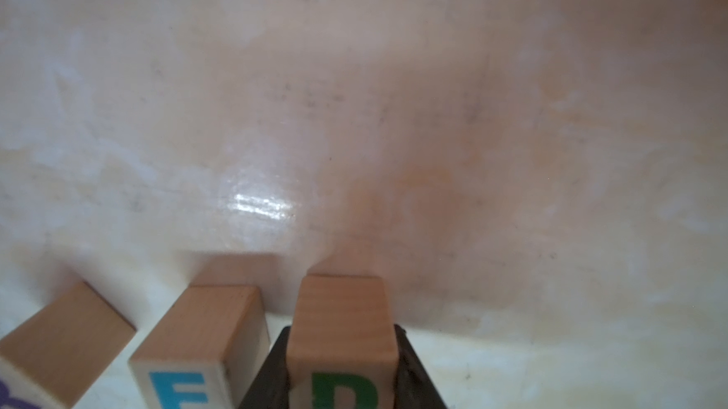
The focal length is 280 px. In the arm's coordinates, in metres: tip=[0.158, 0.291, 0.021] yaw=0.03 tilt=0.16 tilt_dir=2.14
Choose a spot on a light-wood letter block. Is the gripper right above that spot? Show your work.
Light-wood letter block: at (342, 353)
Where the gripper would land: (337, 346)
Error right in the image ~ 0.004 m
Error up in the image ~ 0.018 m (measured in the arm's xy plane; from this camera angle, the point appears below the landing spot)
Image right, in the arm's axes = (cos(yaw), sin(yaw)) = (cos(0.03), sin(0.03)) = (1.000, 0.030)
Image up, in the arm's axes = (-sin(yaw), cos(yaw)) = (-0.030, 1.000)
Move = error right * image right + error up * image up = 0.004 * (1.000, 0.030) + 0.018 * (-0.030, 1.000) = (0.003, 0.018) m
Goal = tip + move = (0.158, 0.291) + (0.003, 0.018) = (0.161, 0.309) m
Length of the move = sqrt(0.003**2 + 0.018**2) = 0.018 m
Lined up (within 0.02 m)? 0.018 < 0.02, so yes
